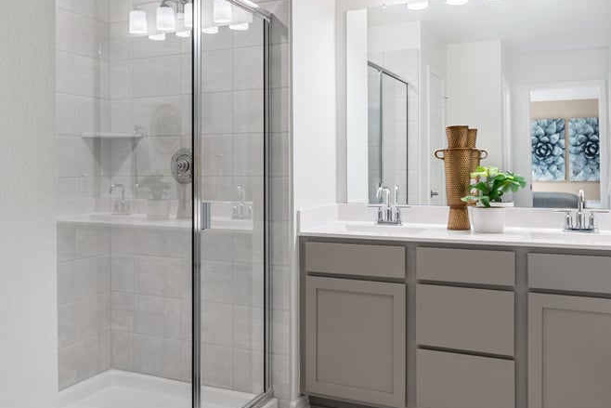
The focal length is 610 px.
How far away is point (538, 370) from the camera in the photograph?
2.55 meters

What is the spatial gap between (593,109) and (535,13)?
550 mm

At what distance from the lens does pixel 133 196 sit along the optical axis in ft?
7.28

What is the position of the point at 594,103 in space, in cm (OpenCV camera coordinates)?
(138, -48, 294)

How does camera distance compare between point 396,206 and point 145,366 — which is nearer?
point 145,366

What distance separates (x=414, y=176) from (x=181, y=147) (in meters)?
1.40

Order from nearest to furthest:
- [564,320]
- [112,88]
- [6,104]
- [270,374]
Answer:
[6,104] → [112,88] → [564,320] → [270,374]

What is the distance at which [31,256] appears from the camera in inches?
58.4

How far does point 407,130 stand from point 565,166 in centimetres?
80

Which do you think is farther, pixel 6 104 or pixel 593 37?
pixel 593 37

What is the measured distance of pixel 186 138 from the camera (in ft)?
7.87

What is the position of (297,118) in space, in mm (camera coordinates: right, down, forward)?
(-40, -416, 2933)

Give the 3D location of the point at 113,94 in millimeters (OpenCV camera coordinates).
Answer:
(-677, -388, 2116)

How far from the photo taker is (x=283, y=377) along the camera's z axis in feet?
9.82

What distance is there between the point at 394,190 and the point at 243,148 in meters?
0.98

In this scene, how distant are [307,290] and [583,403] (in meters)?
1.25

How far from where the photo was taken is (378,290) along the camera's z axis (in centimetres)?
282

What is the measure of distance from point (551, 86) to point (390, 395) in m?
1.67

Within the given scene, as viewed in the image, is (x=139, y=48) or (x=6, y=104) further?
(x=139, y=48)

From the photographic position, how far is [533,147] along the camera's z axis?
3.06 meters

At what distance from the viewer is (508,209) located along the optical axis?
3.11 meters

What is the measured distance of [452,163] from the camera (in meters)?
3.13

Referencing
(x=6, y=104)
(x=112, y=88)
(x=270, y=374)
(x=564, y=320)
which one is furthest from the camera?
(x=270, y=374)
